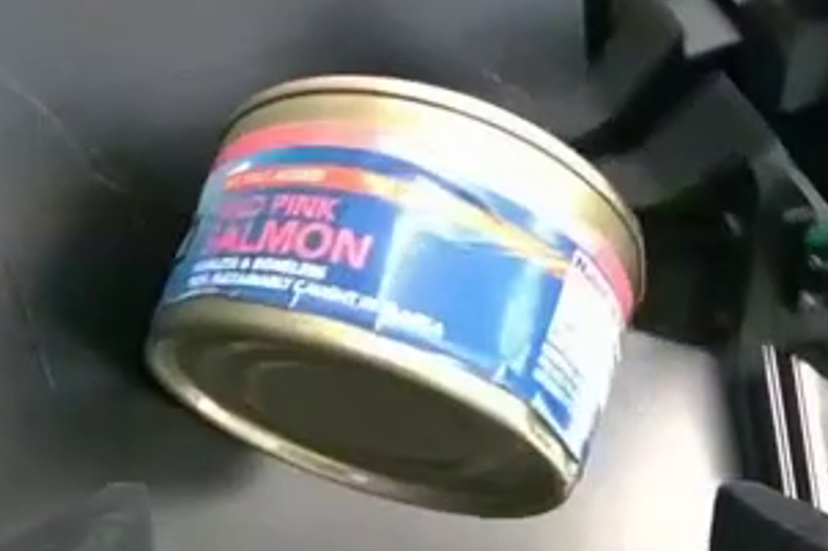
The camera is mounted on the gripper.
Can I get the width of the can at <398, 297>? Roughly is fine.
7cm.
How far back from the lens is the can at <398, 297>? Roughly is fine.
13cm.
